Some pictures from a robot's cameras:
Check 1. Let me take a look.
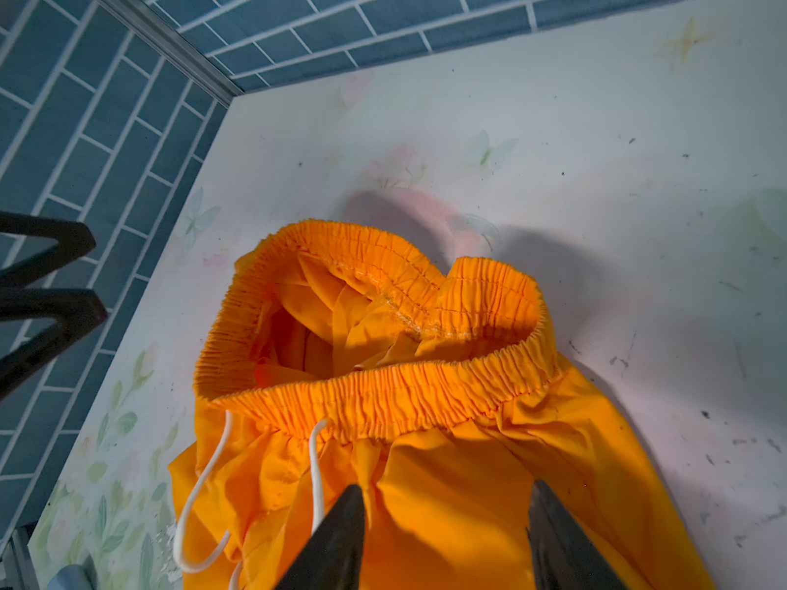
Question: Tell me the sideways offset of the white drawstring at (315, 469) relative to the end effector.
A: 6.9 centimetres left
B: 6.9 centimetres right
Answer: A

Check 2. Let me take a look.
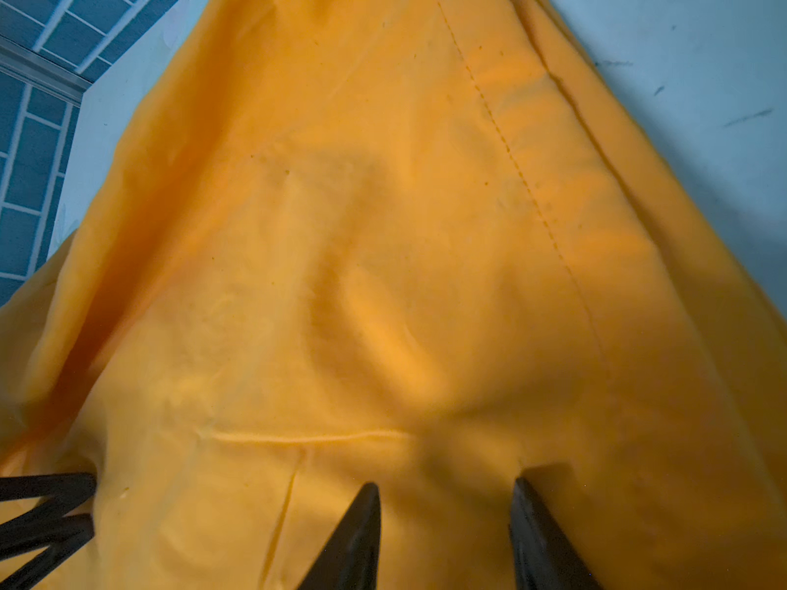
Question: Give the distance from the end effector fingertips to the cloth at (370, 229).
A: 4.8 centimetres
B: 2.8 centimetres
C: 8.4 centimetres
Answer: C

